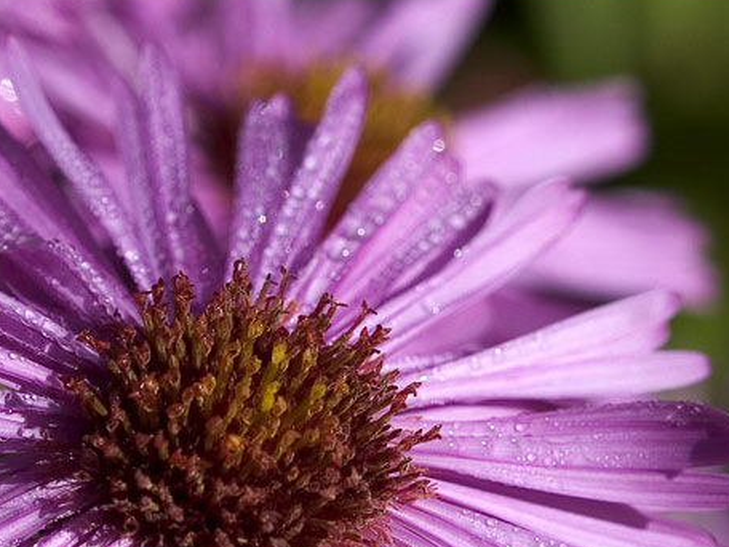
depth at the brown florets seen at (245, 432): 88 mm
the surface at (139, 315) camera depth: 87 mm
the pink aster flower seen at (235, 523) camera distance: 86 mm
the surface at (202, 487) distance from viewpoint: 85 mm
